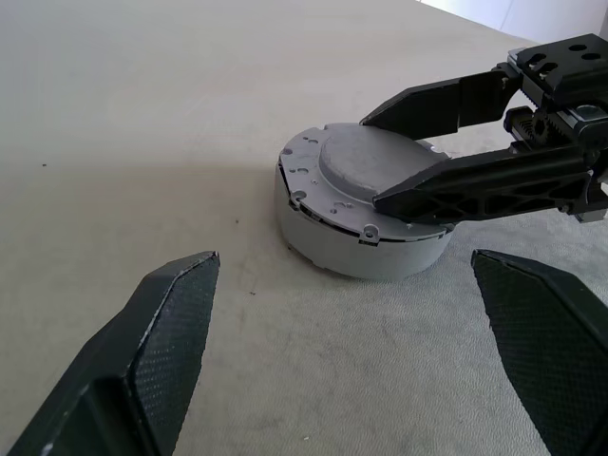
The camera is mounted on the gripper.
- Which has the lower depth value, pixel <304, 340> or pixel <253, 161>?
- Pixel <304, 340>.
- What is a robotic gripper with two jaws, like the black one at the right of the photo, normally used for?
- grasping and holding objects
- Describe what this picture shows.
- A black two-jawed gripper reaches in from the right over a round grey metal object on a plain grey-beige surface, with the camera's own dark textured gripper fingers in the foreground.
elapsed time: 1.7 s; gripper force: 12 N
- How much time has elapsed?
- 1.7 s
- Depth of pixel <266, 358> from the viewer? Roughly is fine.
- 15 cm.
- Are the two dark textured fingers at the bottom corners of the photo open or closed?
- Open
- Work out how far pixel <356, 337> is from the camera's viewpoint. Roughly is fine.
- 16 cm.
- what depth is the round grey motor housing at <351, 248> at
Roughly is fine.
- 16 cm.
